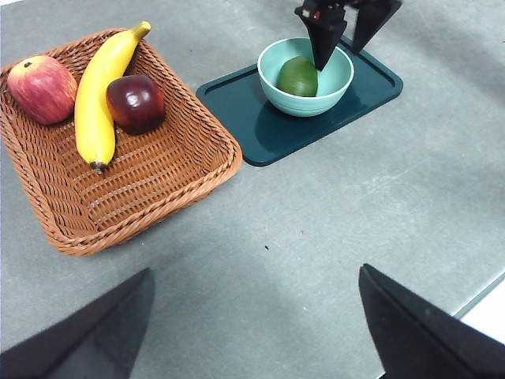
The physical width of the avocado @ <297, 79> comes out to 2.0 in.
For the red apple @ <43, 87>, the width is 2.6 in.
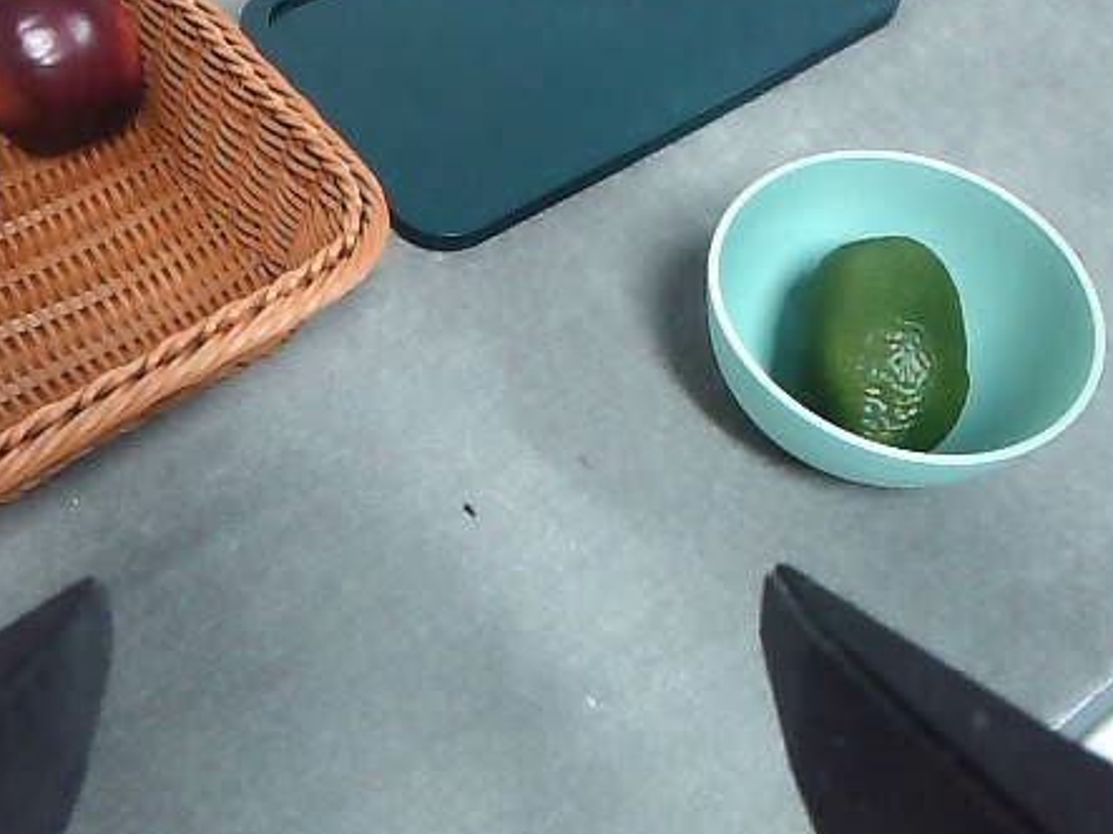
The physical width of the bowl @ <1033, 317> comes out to 4.8 in.
